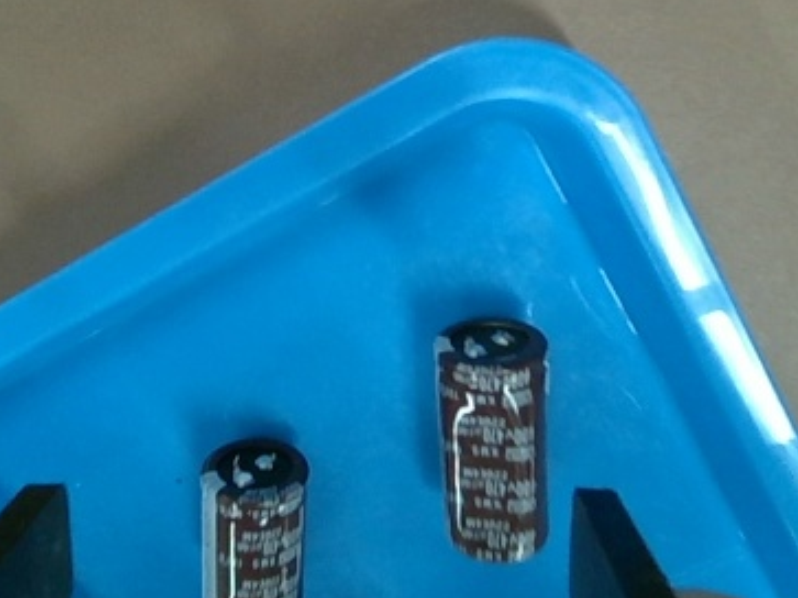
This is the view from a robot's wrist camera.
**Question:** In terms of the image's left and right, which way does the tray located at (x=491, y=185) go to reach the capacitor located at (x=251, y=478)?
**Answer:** left

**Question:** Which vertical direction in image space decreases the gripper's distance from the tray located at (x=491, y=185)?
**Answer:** up

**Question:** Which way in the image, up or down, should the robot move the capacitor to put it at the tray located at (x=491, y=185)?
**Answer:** up

